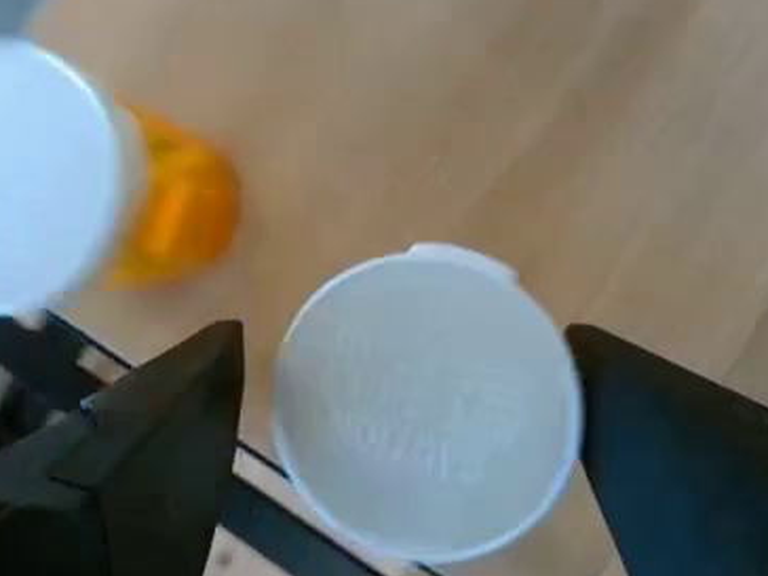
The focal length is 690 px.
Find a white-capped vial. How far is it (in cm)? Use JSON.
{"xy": [429, 404], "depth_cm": 9.2}
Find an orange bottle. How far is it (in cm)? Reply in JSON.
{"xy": [45, 178], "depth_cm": 10.9}
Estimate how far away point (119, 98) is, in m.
0.185
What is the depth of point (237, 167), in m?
0.177
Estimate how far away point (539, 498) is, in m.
0.089
